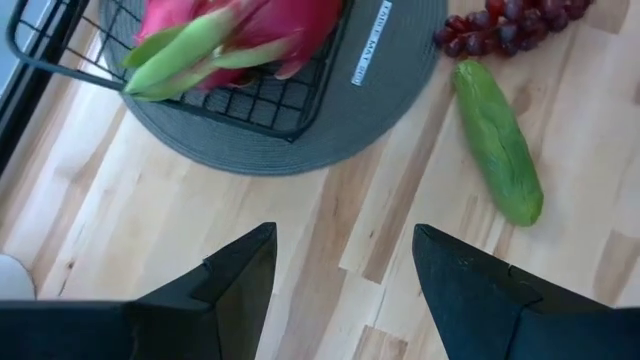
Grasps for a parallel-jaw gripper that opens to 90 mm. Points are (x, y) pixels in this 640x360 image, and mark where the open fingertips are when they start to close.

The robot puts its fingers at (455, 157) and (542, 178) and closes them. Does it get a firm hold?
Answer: Yes

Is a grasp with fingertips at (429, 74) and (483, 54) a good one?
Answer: No

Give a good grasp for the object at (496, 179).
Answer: [[450, 140], [525, 134]]

